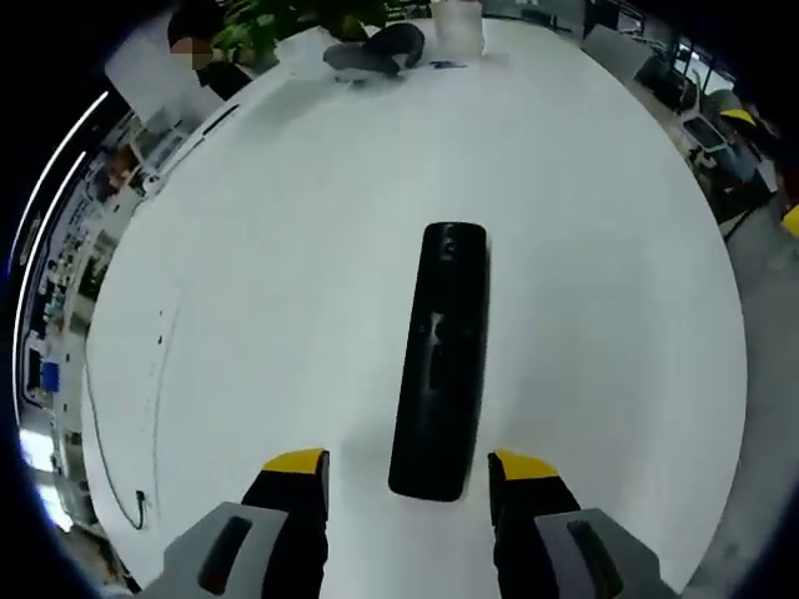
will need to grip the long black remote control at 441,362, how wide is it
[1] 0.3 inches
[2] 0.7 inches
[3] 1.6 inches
3
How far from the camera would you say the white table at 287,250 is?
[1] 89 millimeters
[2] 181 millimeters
2
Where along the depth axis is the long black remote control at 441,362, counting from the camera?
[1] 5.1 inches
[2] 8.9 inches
1
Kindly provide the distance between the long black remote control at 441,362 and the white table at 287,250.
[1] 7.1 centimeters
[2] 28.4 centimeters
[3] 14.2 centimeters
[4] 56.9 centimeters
3
